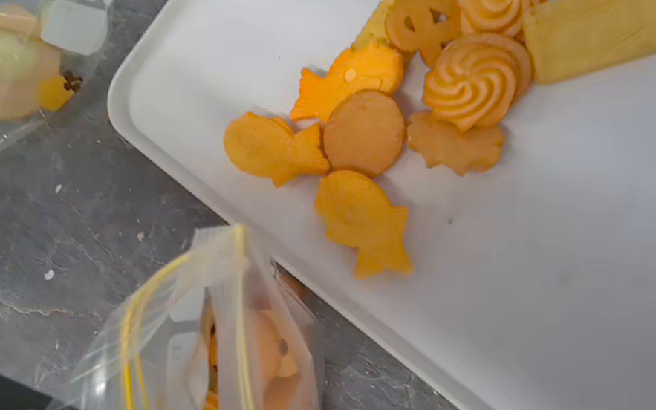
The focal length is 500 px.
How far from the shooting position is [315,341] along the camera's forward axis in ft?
0.893

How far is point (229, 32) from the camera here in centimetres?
34.2

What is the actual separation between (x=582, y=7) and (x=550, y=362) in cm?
16.0

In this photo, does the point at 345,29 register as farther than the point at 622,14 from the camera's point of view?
Yes

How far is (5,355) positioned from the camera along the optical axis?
28.9 centimetres

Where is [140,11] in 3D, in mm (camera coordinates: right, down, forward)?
(-141, -135, 367)

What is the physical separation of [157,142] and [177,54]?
61mm

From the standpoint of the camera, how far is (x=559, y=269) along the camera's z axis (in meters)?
0.271

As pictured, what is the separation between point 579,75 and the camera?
0.295 metres

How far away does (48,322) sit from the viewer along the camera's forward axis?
0.293 metres

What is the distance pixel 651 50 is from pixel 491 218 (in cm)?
10.0

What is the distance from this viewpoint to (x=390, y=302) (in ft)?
0.899

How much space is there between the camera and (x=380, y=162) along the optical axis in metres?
0.291

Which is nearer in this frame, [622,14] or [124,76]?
[622,14]

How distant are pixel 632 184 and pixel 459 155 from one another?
77 millimetres

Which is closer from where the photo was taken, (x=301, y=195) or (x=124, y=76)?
(x=301, y=195)

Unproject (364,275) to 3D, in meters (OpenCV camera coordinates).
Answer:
(0.017, 0.035, 0.273)

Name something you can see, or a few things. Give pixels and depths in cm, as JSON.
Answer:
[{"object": "tray", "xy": [650, 298], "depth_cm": 26.3}]
